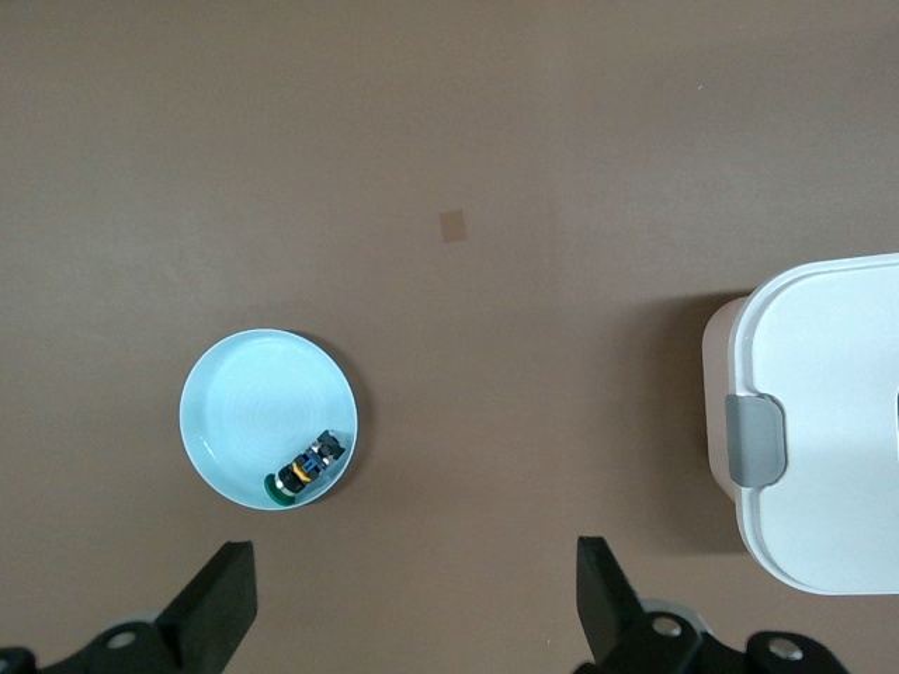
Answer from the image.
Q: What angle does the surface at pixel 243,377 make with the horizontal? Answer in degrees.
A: 2
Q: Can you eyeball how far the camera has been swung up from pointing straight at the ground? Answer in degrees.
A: 6
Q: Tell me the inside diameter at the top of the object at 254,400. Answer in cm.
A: 17
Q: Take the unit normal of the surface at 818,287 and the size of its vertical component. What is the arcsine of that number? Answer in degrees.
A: 88
